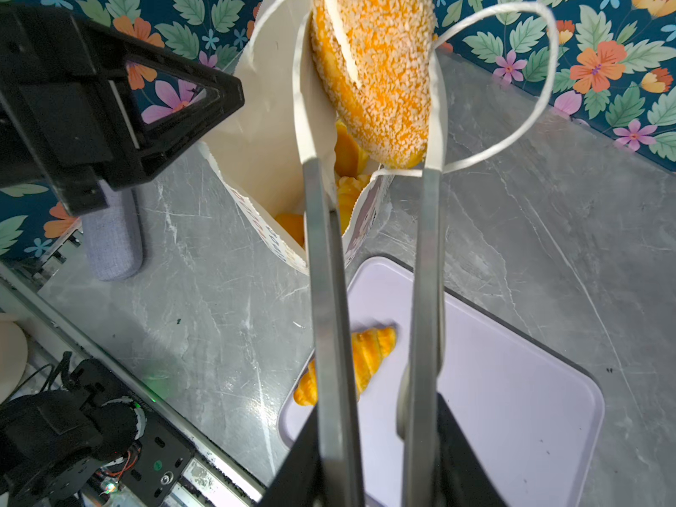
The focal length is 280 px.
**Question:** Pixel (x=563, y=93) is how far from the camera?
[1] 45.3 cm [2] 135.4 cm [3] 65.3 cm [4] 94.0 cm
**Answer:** 1

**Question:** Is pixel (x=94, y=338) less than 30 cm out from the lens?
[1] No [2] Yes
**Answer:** 1

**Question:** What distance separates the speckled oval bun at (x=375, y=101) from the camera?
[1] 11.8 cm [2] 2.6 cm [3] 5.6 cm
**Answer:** 1

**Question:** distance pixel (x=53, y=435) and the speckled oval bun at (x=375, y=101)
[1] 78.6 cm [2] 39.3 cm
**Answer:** 2

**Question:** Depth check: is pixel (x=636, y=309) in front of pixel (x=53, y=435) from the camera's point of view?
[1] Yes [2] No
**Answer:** 2

